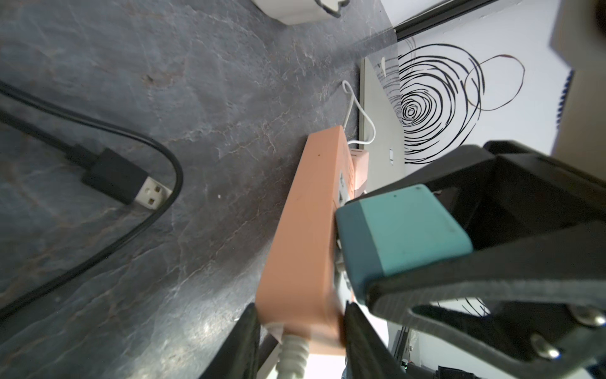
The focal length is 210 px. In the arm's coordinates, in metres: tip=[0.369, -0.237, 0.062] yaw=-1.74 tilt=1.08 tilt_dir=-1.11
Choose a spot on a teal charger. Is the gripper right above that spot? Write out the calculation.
Teal charger: at (398, 231)
Where the gripper would land: (225, 288)
Gap right in the picture ≈ 0.013 m
Gap up in the picture ≈ 0.035 m
Picture right, in the arm's axes = (cos(yaw), sin(yaw)) = (cos(-1.74), sin(-1.74)) = (-0.168, -0.986)
Picture up, in the arm's axes = (-sin(yaw), cos(yaw)) = (0.986, -0.168)
Move = gap right × picture right + gap up × picture up = 0.013 × (-0.168, -0.986) + 0.035 × (0.986, -0.168) = (0.032, -0.019) m
New position = tip + move = (0.369, -0.237) + (0.032, -0.019) = (0.401, -0.256) m
Distance to move = √(0.032² + (-0.019)²) = 0.037 m
Lined up (within 0.02 m)? 0.037 ≥ 0.02, so no
